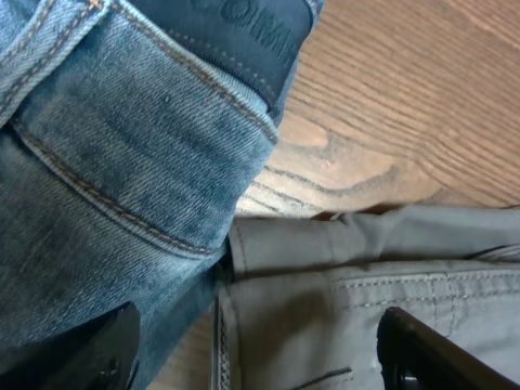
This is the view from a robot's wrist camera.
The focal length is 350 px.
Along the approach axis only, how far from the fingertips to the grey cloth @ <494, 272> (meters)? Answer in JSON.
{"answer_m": 0.070}
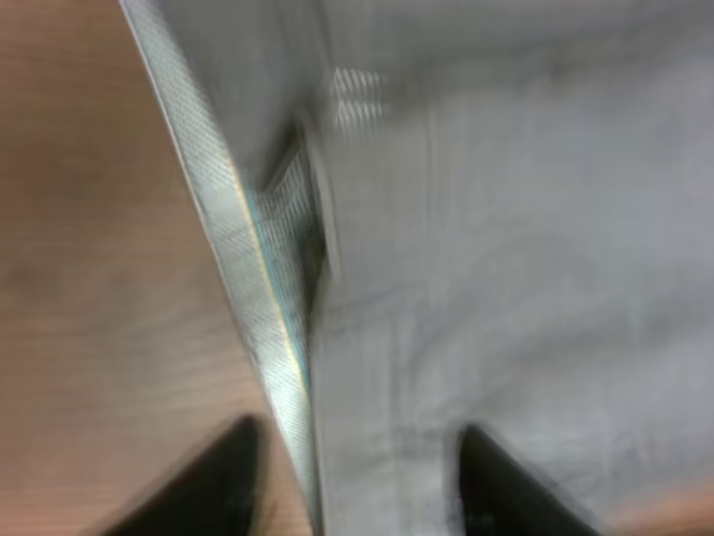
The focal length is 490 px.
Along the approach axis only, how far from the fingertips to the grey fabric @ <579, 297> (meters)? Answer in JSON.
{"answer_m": 0.147}
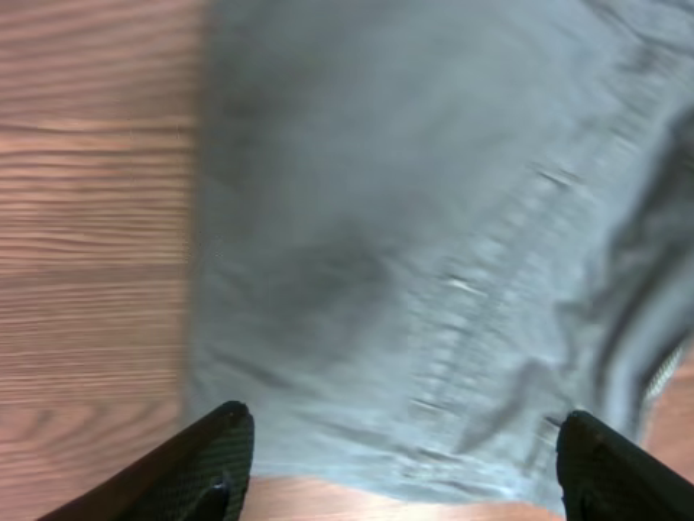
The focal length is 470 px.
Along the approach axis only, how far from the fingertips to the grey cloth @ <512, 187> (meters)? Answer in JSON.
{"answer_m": 0.159}
